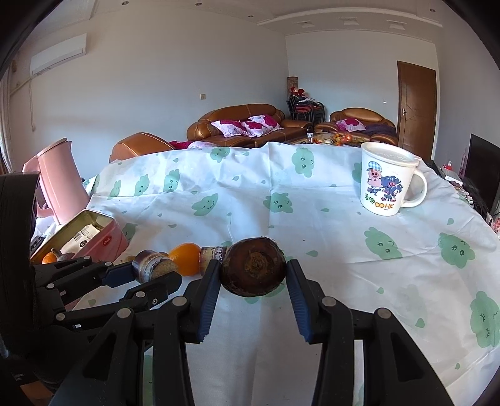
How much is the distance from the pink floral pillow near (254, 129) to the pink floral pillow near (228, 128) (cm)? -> approximately 45.5 centimeters
